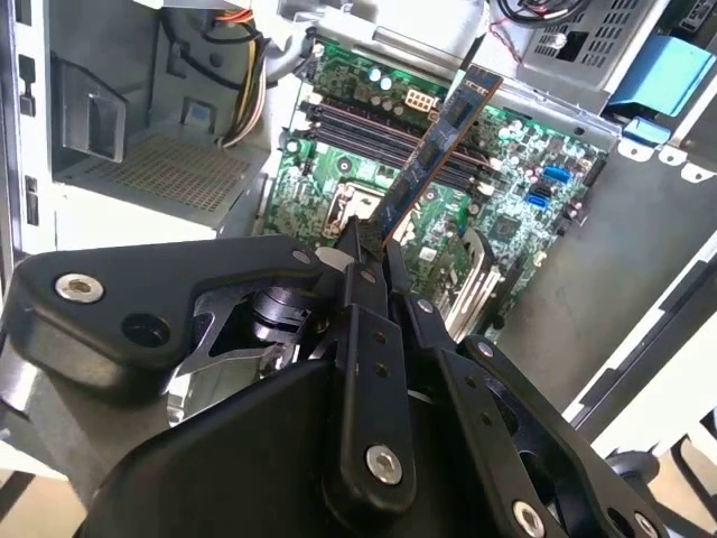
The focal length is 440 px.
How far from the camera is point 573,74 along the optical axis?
240mm

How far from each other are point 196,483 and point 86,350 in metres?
0.02

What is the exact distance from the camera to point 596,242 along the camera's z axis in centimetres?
33.4

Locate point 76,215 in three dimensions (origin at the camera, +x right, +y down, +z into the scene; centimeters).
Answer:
(-14.5, -2.7, 22.7)

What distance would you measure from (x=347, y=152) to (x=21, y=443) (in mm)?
306

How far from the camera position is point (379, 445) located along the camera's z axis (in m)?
0.07

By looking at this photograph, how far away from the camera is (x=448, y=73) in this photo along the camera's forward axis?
329mm

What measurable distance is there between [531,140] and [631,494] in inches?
11.98

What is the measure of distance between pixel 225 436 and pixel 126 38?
0.935 ft

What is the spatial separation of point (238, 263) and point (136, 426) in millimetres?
39

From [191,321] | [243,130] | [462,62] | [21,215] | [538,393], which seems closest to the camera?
[191,321]

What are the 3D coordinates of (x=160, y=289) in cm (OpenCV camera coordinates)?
(-3.3, 0.4, 7.5)

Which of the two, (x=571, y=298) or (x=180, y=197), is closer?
(x=180, y=197)

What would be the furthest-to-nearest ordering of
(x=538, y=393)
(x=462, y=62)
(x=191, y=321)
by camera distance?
(x=462, y=62)
(x=538, y=393)
(x=191, y=321)

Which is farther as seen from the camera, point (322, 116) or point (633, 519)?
point (322, 116)

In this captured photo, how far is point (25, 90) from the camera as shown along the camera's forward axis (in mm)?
188

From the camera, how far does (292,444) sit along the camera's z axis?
6.8cm

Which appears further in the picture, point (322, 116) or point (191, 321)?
point (322, 116)

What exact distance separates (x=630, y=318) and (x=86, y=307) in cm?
30.3

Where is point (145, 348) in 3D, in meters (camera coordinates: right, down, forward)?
(-0.031, 0.012, 0.064)

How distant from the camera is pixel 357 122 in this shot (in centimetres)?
32.3

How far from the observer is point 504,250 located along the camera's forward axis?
0.39 m

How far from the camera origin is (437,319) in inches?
4.81
